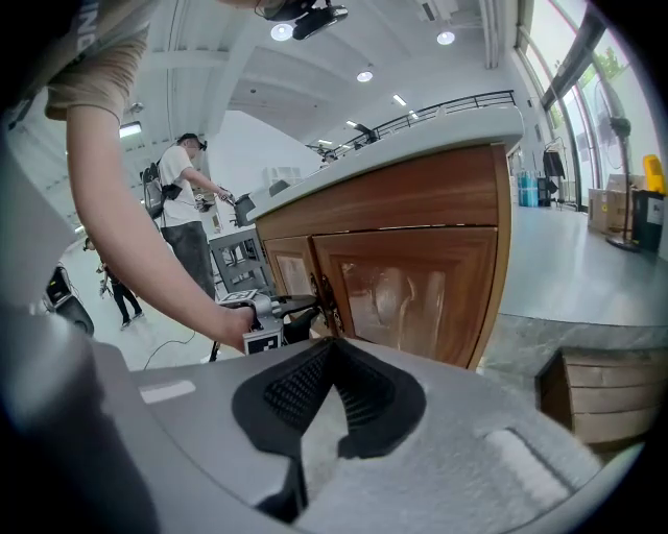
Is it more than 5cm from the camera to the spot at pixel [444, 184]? Yes
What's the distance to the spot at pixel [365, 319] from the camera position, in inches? Maybe 11.3in.
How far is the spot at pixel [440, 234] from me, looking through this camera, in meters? I'd say 0.145m.
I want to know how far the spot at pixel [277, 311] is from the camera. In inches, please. About 10.4in from the camera.
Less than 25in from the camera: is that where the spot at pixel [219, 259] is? No
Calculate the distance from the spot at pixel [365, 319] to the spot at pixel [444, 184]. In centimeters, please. Somewhere around 25.0cm.
